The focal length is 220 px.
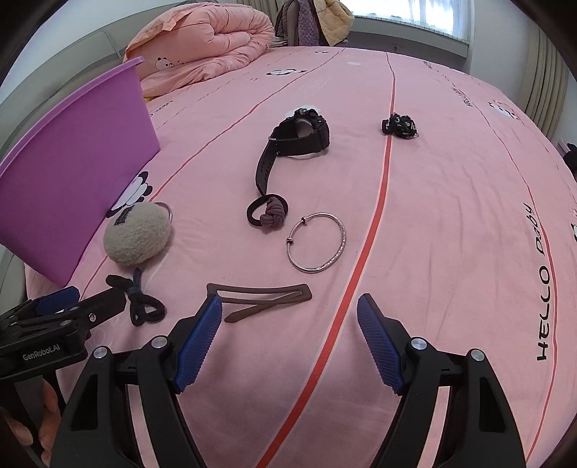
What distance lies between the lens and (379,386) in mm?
107

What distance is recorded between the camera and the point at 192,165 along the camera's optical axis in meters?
0.265

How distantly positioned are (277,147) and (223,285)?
167 millimetres

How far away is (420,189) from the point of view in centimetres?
19.2

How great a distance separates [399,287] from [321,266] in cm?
5.9

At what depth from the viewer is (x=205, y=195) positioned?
0.729 feet

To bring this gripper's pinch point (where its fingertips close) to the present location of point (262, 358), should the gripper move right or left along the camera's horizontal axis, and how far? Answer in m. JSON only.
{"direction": "left", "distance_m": 0.019}

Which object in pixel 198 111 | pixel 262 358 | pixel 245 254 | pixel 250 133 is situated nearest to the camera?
pixel 262 358

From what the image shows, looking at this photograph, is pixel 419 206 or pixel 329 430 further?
pixel 419 206

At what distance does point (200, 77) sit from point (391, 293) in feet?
3.272

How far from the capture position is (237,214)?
0.657 feet

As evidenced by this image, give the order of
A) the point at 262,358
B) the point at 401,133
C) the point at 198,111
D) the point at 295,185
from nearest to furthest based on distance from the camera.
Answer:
1. the point at 262,358
2. the point at 295,185
3. the point at 401,133
4. the point at 198,111

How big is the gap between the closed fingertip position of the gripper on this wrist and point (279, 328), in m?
0.021

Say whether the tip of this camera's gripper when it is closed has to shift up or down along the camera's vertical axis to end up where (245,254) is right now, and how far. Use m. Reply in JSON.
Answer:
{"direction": "up", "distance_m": 0.030}

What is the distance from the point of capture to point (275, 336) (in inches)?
5.30

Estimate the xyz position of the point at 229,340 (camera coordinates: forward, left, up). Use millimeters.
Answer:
(136, 41, -64)

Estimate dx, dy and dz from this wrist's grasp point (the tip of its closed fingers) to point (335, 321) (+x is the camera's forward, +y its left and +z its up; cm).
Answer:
(0.6, -2.8, -1.3)

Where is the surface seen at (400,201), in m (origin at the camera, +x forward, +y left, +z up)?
(0.185, -0.102, 0.041)

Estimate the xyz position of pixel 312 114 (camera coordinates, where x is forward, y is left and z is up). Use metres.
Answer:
(0.226, -0.026, 0.153)

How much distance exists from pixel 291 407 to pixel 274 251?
4.47 inches

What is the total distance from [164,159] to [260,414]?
36.0 cm

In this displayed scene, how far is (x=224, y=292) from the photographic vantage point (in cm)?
15.7

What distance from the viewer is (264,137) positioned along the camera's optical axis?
0.282 metres

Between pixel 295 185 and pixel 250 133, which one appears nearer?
pixel 295 185

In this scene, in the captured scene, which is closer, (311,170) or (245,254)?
(245,254)

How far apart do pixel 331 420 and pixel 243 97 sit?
1.855ft

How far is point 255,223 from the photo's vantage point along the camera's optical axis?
188 millimetres
